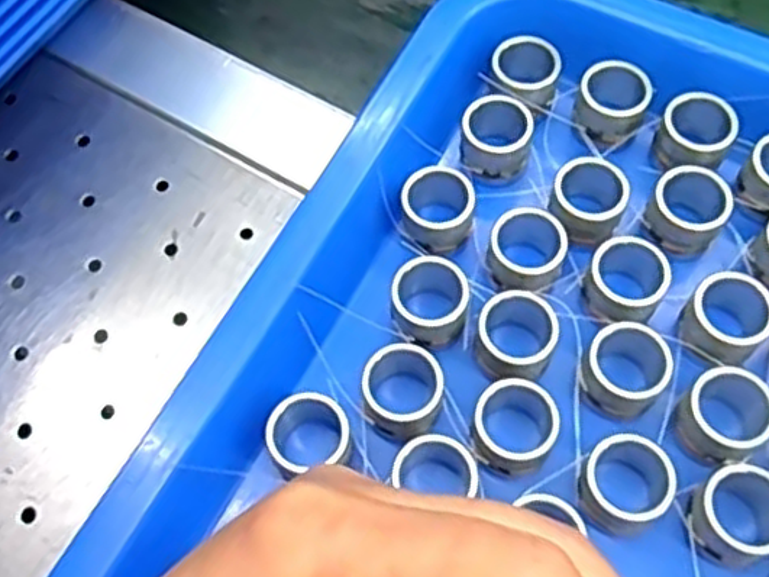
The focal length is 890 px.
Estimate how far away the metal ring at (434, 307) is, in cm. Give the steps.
Edge pixels: (429, 255), (429, 347)
Actual size ≈ 3.0 cm
Apparent size = 347 - 255 = 92 px
Distance from the camera = focal length * actual size / apparent size = 890 * 3.0 / 92 = 29.0 cm
